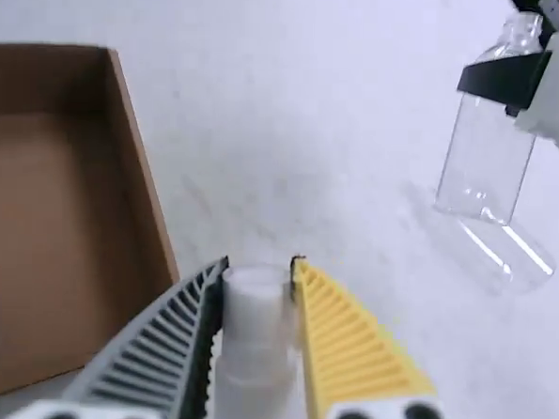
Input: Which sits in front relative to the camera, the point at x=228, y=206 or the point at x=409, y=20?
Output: the point at x=228, y=206
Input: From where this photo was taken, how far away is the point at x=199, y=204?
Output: 0.294 meters
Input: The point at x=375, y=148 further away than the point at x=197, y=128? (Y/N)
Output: Y
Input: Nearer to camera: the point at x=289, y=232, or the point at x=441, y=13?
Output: the point at x=289, y=232
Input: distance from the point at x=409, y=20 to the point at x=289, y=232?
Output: 0.291 meters
